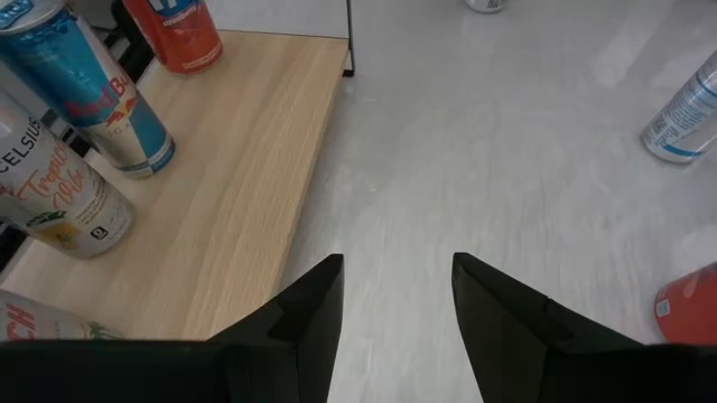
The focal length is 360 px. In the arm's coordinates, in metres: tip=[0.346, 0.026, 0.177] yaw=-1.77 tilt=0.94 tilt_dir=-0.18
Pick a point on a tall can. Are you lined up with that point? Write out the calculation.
Tall can: at (56, 55)
Where the gripper would land if it went straight down: (384, 371)
Error right in the picture ≈ -0.188 m
Error up in the picture ≈ 0.143 m
Picture right, in the arm's axes = (cos(yaw), sin(yaw)) = (cos(-1.77), sin(-1.77)) = (-0.198, -0.980)
Picture up, in the arm's axes = (-sin(yaw), cos(yaw)) = (0.980, -0.198)
Move = error right × picture right + error up × picture up = -0.188 × (-0.198, -0.980) + 0.143 × (0.980, -0.198) = (0.177, 0.156) m
New position = tip + move = (0.346, 0.026) + (0.177, 0.156) = (0.523, 0.182) m
Distance to move = √(0.177² + 0.156²) = 0.236 m
Lined up (within 0.02 m)? 0.236 ≥ 0.02, so no
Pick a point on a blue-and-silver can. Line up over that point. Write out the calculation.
Blue-and-silver can: at (680, 132)
Where the gripper would land if it went straight down: (384, 371)
Error right in the picture ≈ 0.272 m
Error up in the picture ≈ 0.190 m
Picture right, in the arm's axes = (cos(yaw), sin(yaw)) = (cos(-1.77), sin(-1.77)) = (-0.198, -0.980)
Picture up, in the arm's axes = (-sin(yaw), cos(yaw)) = (0.980, -0.198)
Move = error right × picture right + error up × picture up = 0.272 × (-0.198, -0.980) + 0.190 × (0.980, -0.198) = (0.132, -0.304) m
New position = tip + move = (0.346, 0.026) + (0.132, -0.304) = (0.478, -0.278) m
Distance to move = √(0.132² + (-0.304)²) = 0.331 m
Lined up before the move (within 0.02 m)? 0.331 ≥ 0.02, so no
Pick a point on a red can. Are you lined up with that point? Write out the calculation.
Red can: at (175, 22)
Where the gripper would land if it went straight down: (384, 371)
Error right in the picture ≈ -0.176 m
Error up in the picture ≈ 0.262 m
Picture right, in the arm's axes = (cos(yaw), sin(yaw)) = (cos(-1.77), sin(-1.77)) = (-0.198, -0.980)
Picture up, in the arm's axes = (-sin(yaw), cos(yaw)) = (0.980, -0.198)
Move = error right × picture right + error up × picture up = -0.176 × (-0.198, -0.980) + 0.262 × (0.980, -0.198) = (0.292, 0.121) m
New position = tip + move = (0.346, 0.026) + (0.292, 0.121) = (0.638, 0.147) m
Distance to move = √(0.292² + 0.121²) = 0.316 m
Lined up (within 0.02 m)? 0.316 ≥ 0.02, so no
